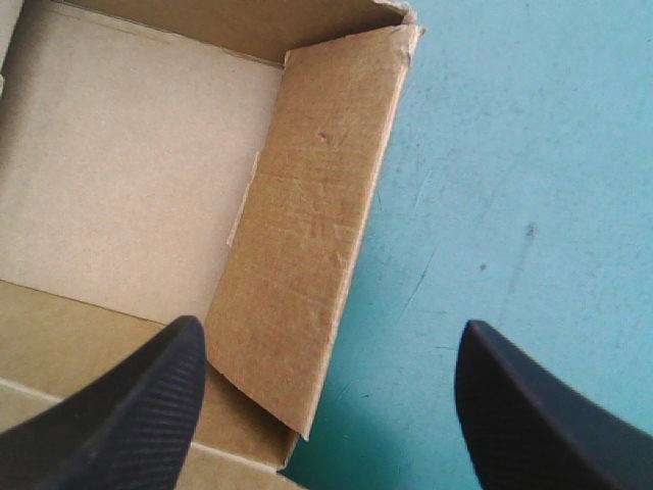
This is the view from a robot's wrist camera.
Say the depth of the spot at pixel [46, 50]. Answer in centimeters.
Around 31.9 centimeters.

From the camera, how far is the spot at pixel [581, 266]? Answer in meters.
Depth: 0.314 meters.

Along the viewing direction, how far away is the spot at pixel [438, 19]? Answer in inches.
12.9 inches or so.

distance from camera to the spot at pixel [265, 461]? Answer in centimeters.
19.1 centimeters from the camera.

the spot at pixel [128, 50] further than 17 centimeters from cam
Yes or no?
Yes.

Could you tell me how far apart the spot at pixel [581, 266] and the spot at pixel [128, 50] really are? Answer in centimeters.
About 31.3 centimeters, straight-line.

